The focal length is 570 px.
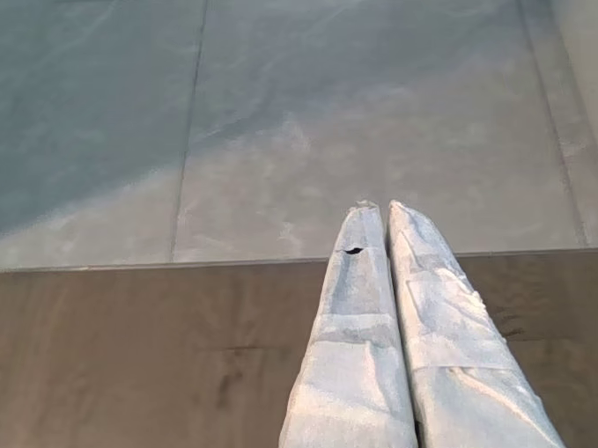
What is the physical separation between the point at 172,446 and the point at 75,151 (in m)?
0.520

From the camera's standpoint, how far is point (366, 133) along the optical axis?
95.0cm

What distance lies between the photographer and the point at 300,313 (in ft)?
2.592

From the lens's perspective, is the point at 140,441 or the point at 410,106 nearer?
the point at 140,441

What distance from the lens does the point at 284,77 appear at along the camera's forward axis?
1033 millimetres

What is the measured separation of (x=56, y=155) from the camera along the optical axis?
974 millimetres

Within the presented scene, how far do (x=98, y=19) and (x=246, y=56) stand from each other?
320 mm

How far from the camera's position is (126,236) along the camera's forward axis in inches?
34.52

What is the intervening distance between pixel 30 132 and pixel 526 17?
3.006ft

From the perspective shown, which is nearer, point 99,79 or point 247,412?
point 247,412

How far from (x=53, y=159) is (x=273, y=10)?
49.6 centimetres

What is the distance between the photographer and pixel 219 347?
774 mm

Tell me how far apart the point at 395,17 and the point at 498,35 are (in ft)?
0.640

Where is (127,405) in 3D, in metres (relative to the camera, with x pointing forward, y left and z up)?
(0.742, 0.219, -0.234)

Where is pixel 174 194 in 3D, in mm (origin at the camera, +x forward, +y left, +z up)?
(911, 191, 44)

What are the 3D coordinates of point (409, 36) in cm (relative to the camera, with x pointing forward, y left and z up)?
(106.8, -20.7, 34.6)

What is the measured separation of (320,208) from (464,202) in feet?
0.722

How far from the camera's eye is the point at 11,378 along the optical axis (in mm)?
773

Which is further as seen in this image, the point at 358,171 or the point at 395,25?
the point at 395,25

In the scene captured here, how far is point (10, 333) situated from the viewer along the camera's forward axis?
31.77 inches

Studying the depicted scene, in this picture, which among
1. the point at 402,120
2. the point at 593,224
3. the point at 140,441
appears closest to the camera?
the point at 140,441

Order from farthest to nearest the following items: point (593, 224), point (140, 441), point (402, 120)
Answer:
point (402, 120), point (593, 224), point (140, 441)

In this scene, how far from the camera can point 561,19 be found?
1.041m
